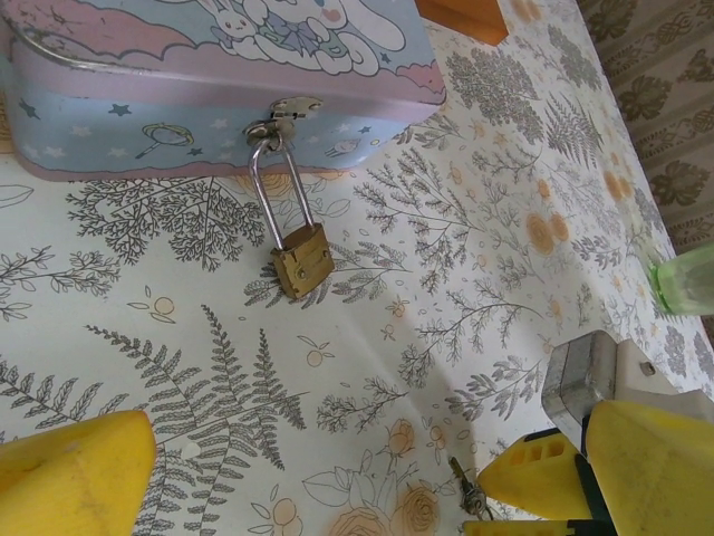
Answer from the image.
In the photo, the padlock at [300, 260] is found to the left of the gripper.
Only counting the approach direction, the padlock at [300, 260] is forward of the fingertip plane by 0.112m.
